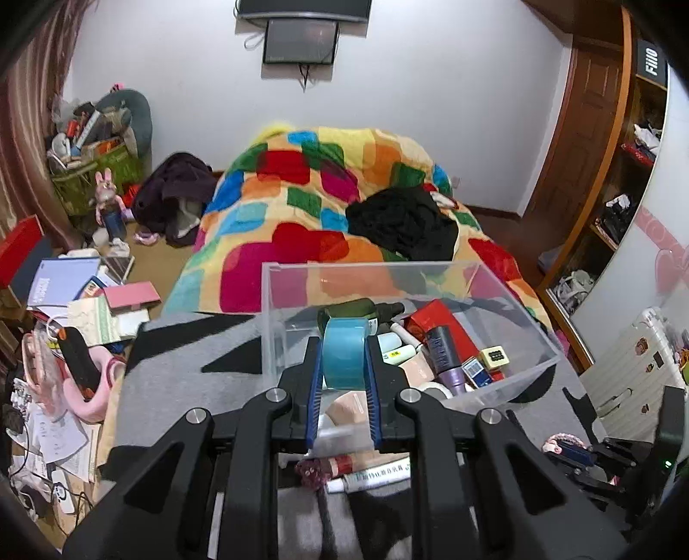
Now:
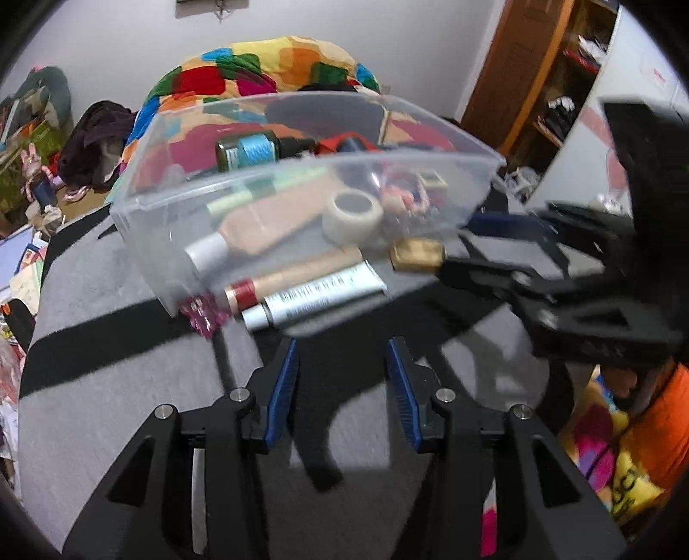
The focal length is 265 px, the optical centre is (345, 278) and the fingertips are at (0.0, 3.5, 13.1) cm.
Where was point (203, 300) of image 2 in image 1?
[314, 467]
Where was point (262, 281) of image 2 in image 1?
[359, 460]
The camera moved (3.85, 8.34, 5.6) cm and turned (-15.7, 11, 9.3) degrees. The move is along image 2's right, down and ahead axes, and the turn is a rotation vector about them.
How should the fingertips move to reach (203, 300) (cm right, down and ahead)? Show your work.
Match in image 1: (314, 467)
Lens distortion: too large to triangulate
Depth by eye ~ 12.5 cm
Right of the camera ~ -7.4 cm
Down from the camera ~ 1.2 cm
Offset = (right, down, depth) - fingertips = (-7.4, 1.2, 12.5) - (0.0, 3.5, 13.1) = (-7.4, -2.3, -0.6) cm
Between the fingers? no
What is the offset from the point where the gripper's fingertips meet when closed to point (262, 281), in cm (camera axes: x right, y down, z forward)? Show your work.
Match in image 1: (359, 460)
Lens distortion: too large to triangulate
Depth by eye ~ 13.3 cm
Right of the camera = (x - centre x) * depth / focal length = (262 - 345) * 13.3 / 265 = -4.2 cm
Down from the camera = (y - centre y) * depth / focal length = (281 - 278) * 13.3 / 265 = 0.2 cm
Offset = (right, down, depth) - fingertips = (-4.2, 0.2, 13.3) - (0.0, 3.5, 13.1) = (-4.2, -3.3, 0.2) cm
Between the fingers? no
